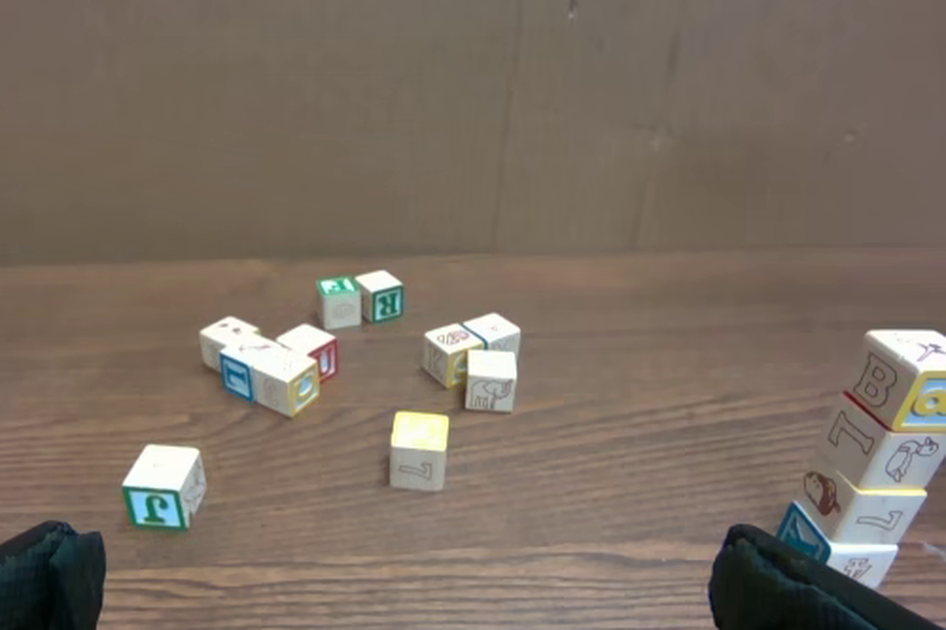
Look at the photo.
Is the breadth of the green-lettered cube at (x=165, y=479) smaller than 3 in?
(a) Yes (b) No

(a)

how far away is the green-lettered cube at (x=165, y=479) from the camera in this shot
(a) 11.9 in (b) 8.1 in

(a)

